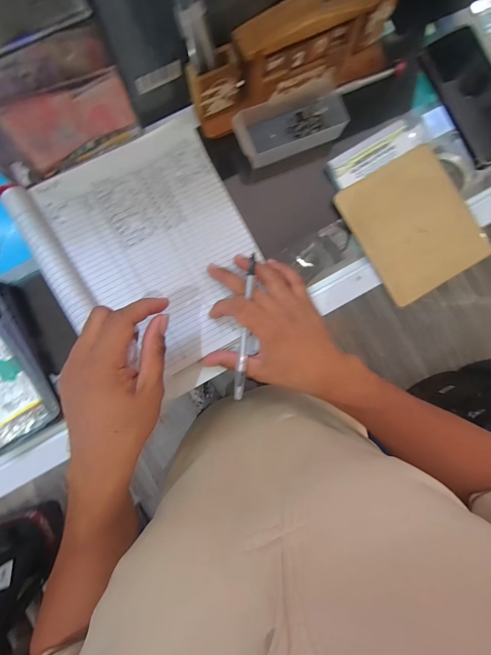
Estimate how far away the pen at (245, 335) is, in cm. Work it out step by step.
Edge pixels: (254, 254), (238, 401)
Real span across the view ≈ 15.4 cm
Span in pixels = √((254 - 238)² + (401 - 254)²) = 148 px
Focal length ≈ 300 px
Depth = focal length × real span / span in pixels = 300 × 15.4 / 148 = 31.2 cm
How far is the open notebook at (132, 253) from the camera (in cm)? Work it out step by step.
Edge pixels: (74, 167), (192, 387)
Real span across the view ≈ 27.7 cm
Span in pixels = √((192 - 74)² + (387 - 167)²) = 250 px
Depth = focal length × real span / span in pixels = 300 × 27.7 / 250 = 33.2 cm
